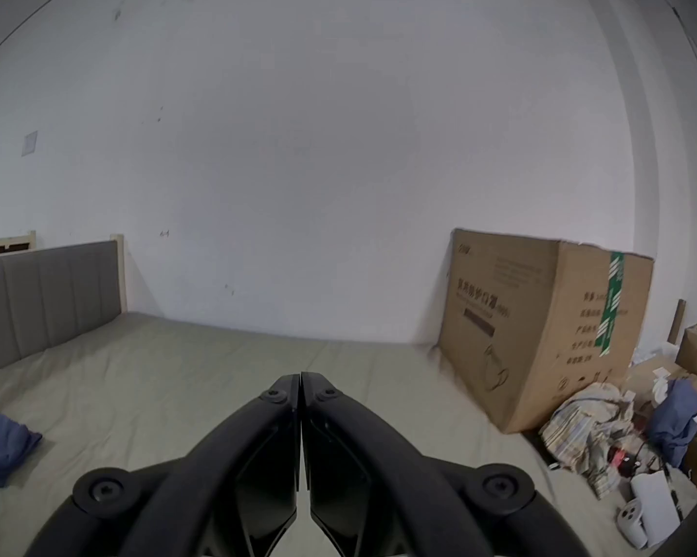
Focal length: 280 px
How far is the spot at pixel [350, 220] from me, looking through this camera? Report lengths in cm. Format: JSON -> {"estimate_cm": 107.5}
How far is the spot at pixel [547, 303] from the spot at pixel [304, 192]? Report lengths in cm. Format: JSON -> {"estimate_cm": 90.1}
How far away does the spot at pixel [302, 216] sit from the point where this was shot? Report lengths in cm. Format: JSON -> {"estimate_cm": 106.2}
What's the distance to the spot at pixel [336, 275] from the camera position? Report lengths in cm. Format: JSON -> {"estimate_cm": 111.7}
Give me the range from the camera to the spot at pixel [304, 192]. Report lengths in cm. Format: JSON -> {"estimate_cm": 104.4}
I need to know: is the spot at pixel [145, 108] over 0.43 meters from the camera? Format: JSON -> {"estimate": true}
